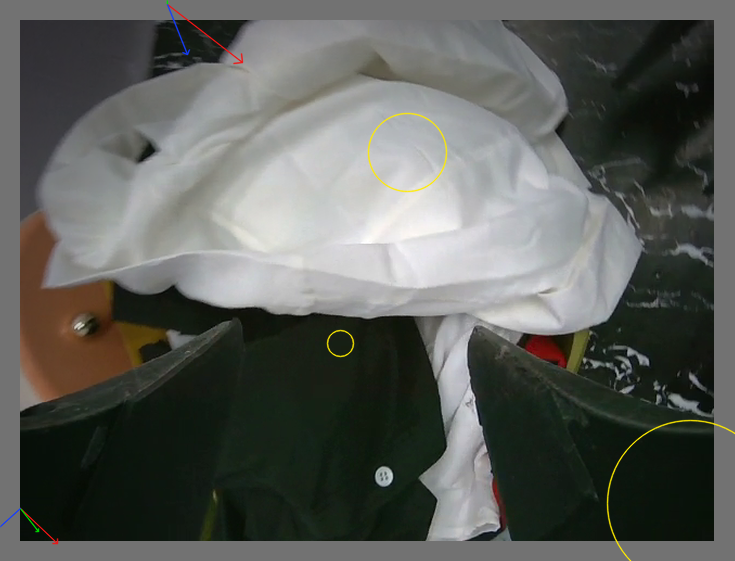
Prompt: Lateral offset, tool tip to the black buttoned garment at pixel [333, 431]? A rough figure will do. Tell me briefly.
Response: 13 millimeters to the left, approximately.

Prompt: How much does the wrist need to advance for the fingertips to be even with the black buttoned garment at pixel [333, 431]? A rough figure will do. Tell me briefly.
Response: Approx. 13 millimeters.

